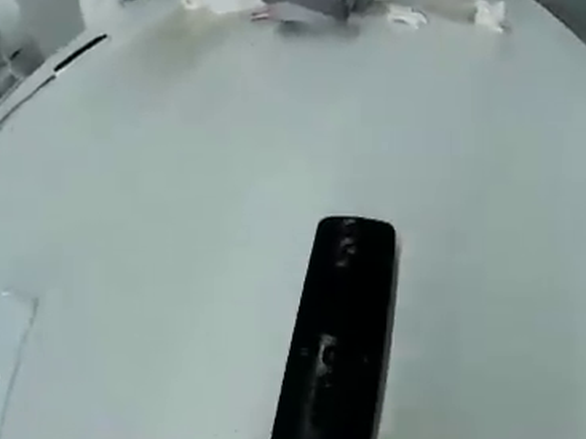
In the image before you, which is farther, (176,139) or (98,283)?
(176,139)

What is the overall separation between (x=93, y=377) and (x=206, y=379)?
2.63 inches

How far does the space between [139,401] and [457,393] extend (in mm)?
145

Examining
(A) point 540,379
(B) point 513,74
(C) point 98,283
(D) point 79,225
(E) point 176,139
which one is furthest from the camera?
(B) point 513,74

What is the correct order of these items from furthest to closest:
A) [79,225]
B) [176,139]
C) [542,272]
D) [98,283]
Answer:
1. [176,139]
2. [79,225]
3. [98,283]
4. [542,272]

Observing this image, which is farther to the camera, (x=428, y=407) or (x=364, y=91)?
(x=364, y=91)

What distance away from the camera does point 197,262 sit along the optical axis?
6.73 inches

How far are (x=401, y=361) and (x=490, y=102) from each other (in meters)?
0.230

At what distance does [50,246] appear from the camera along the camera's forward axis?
200mm

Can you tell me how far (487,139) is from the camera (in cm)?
20.9

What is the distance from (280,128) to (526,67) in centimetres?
29.3

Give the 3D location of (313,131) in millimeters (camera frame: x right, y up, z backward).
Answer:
(13, 60, -223)

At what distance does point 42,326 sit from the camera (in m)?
0.161

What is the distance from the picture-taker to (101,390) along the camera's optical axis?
134 mm

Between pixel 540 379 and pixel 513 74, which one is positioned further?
pixel 513 74

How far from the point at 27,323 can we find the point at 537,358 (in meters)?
0.296

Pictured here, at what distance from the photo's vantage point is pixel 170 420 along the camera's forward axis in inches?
4.84

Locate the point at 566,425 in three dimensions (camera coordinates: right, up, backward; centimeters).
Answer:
(13.0, -8.6, -9.7)

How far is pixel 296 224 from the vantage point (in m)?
0.177

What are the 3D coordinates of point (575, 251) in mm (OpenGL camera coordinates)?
(168, -6, -151)

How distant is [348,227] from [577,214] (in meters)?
0.162

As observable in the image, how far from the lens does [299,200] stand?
0.614 feet

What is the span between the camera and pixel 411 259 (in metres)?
0.158
